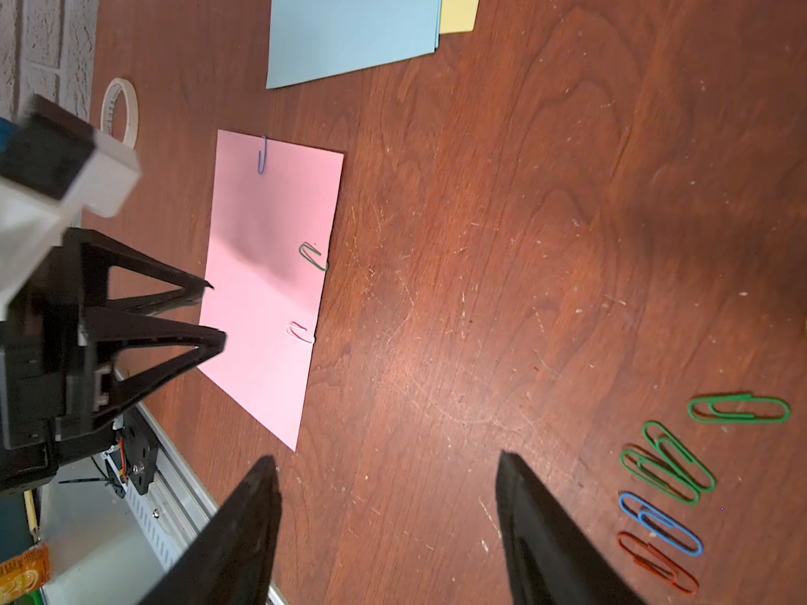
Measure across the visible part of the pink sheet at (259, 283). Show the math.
Actual span ≈ 20.5 cm
Edges: (241, 405), (281, 141)
Span in pixels = √((281 − 241)² + (405 − 141)²) = 267 px
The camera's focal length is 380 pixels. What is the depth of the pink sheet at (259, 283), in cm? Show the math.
Distance = focal length × actual span / span in pixels = 380 × 20.5 / 267 = 29.2 cm
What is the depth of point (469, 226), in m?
0.197
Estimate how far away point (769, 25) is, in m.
0.130
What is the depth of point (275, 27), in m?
0.280
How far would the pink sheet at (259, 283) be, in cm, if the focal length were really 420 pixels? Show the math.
Distance = focal length × actual span / span in pixels = 420 × 20.5 / 267 = 32.2 cm
